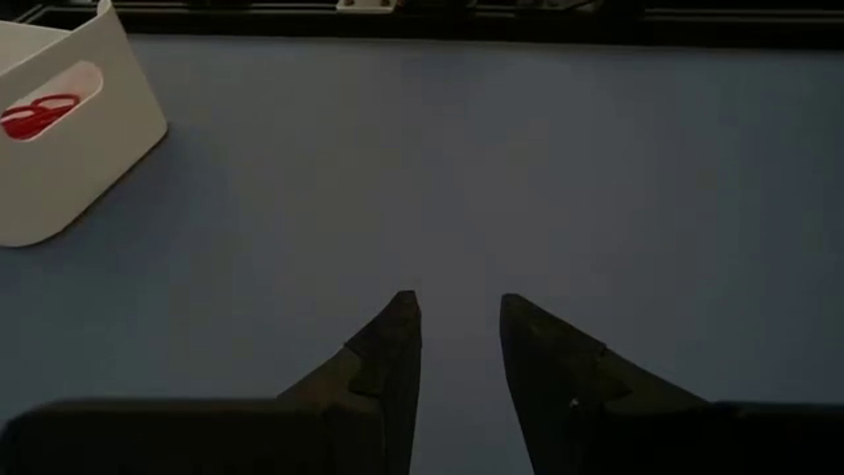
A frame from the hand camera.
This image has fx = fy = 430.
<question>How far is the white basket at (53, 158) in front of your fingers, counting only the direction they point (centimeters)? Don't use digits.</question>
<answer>Thirteen centimetres.</answer>
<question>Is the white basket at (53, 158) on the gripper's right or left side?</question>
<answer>Left.</answer>
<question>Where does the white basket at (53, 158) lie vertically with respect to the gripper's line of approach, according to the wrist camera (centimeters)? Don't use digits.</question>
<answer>Up two centimetres.</answer>
